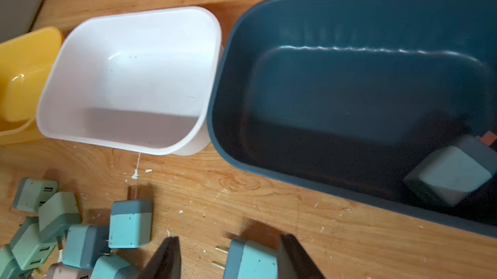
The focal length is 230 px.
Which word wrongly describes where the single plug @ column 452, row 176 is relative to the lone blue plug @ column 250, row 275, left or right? left
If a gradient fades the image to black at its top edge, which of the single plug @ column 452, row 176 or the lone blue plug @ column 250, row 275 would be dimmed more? the single plug
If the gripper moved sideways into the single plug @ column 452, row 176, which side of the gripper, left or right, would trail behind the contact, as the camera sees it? left
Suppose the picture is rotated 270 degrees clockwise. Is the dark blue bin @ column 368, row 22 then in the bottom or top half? top
